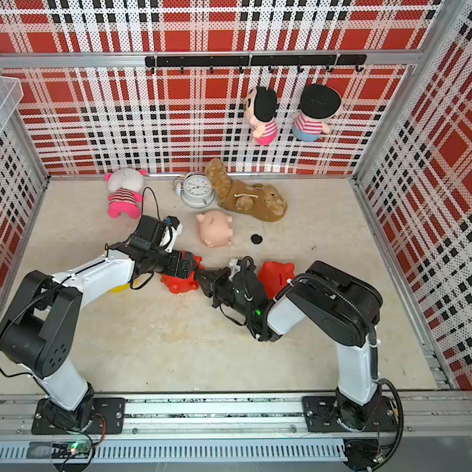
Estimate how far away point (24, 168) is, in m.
1.156
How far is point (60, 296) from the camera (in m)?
0.476
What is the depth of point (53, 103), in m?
1.043
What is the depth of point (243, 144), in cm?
120.7
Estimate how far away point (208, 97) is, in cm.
104.2
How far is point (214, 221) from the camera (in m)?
0.990
